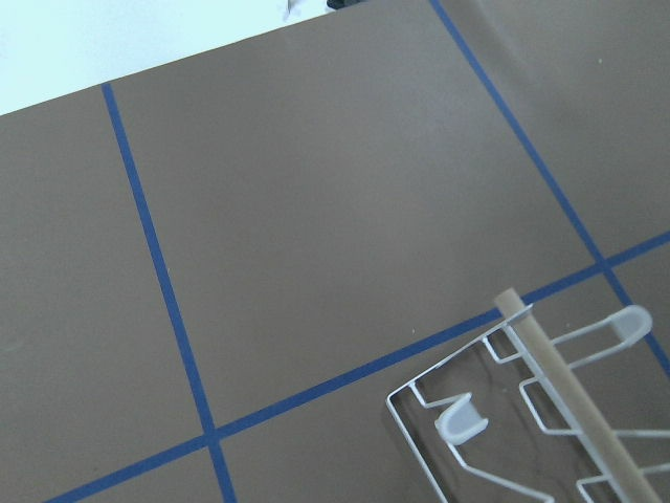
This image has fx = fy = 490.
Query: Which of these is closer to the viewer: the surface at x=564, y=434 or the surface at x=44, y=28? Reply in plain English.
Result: The surface at x=564, y=434, by the look of it.
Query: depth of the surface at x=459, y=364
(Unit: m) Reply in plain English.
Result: Somewhere near 0.443 metres.
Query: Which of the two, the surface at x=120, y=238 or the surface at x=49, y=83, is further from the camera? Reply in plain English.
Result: Probably the surface at x=49, y=83.
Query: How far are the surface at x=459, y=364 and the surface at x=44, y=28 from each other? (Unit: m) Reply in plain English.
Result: Around 0.731 metres, point to point.
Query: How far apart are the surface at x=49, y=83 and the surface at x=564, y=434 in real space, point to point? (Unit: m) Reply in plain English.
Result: approx 0.750 metres
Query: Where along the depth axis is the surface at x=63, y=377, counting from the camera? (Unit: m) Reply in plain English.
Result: Roughly 0.434 metres.
